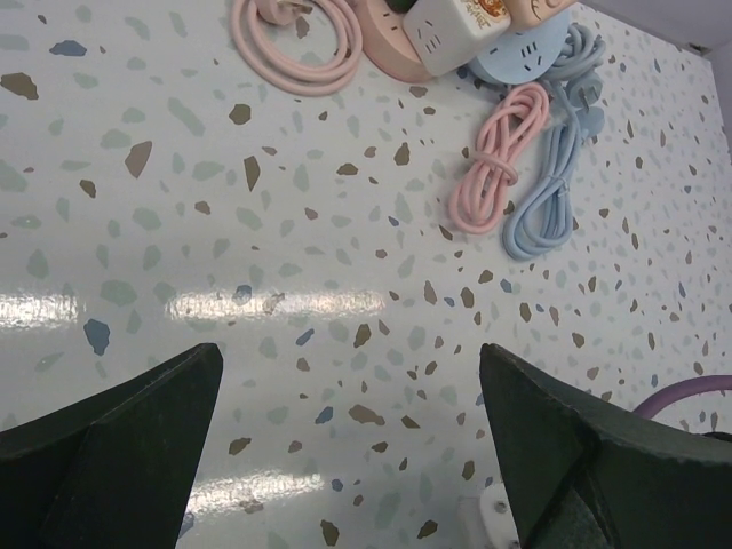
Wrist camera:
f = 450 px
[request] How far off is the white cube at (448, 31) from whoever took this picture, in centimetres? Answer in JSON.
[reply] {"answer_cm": 34.8}
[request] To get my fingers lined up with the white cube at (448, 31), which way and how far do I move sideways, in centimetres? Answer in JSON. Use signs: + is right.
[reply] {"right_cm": 7.0}
